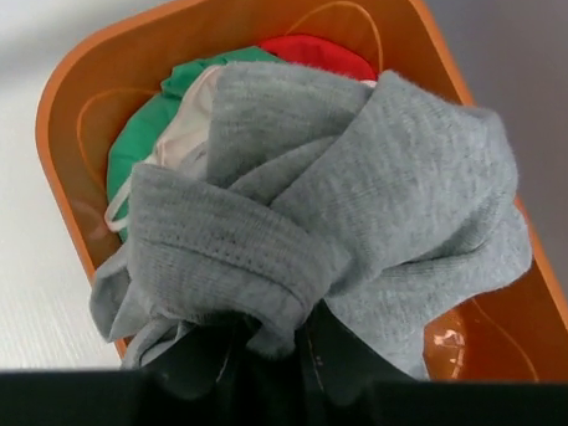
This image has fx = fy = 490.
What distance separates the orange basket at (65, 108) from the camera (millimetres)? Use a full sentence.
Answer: The distance from the camera to the orange basket at (65, 108) comes out to 322 mm.
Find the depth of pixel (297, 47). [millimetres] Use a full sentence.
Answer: In camera coordinates, pixel (297, 47) has a depth of 396 mm.
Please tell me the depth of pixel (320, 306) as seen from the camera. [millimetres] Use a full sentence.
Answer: In camera coordinates, pixel (320, 306) has a depth of 110 mm.
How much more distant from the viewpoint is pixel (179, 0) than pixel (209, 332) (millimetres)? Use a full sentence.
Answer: Measured from the camera, pixel (179, 0) sits behind pixel (209, 332) by 230 mm.
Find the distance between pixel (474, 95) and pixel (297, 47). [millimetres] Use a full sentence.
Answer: Pixel (474, 95) and pixel (297, 47) sit about 194 mm from each other.
